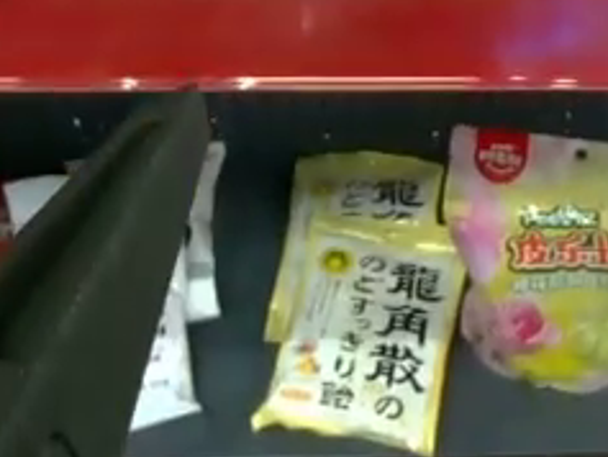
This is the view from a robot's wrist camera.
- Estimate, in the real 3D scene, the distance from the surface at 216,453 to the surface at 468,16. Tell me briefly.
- The surface at 468,16 lies at a distance from the surface at 216,453 of about 440 mm.
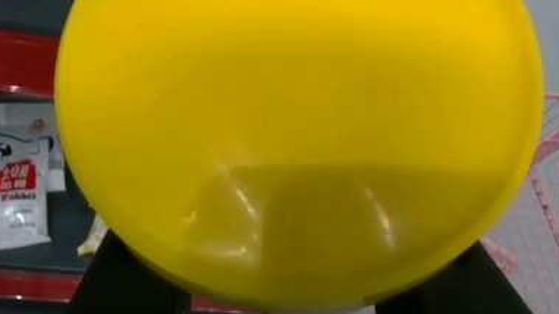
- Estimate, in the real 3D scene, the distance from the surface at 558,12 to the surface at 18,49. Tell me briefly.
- The surface at 18,49 lies at a distance from the surface at 558,12 of about 2761 mm.
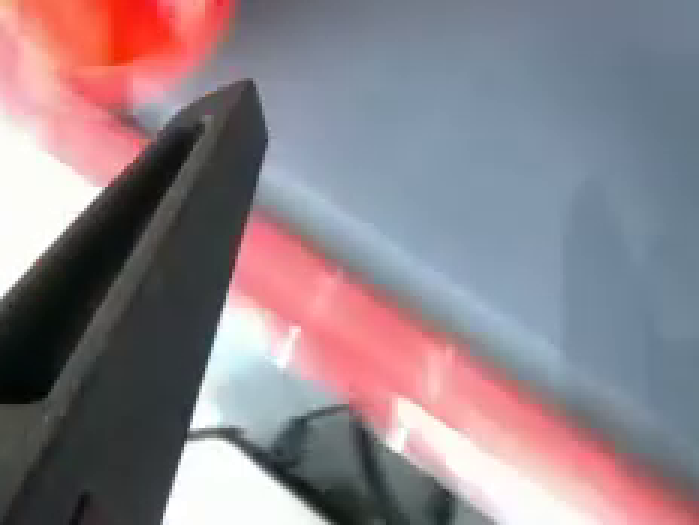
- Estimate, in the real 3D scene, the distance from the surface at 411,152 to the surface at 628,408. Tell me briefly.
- The surface at 628,408 lies at a distance from the surface at 411,152 of about 87 mm.
